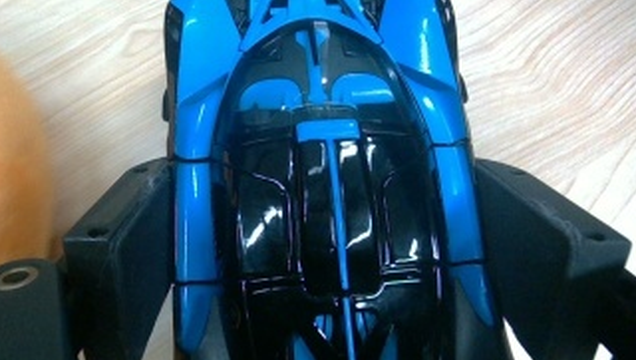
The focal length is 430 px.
Prompt: distance camera the toy car near (318, 180)
Response: 3.0 in.

Prompt: Work out how far the spot at pixel (505, 114) is from the camera's viewpoint.
Response: 7.2 in.

Prompt: Compute the depth of the spot at pixel (173, 46) in camera coordinates.
Response: 3.4 in.

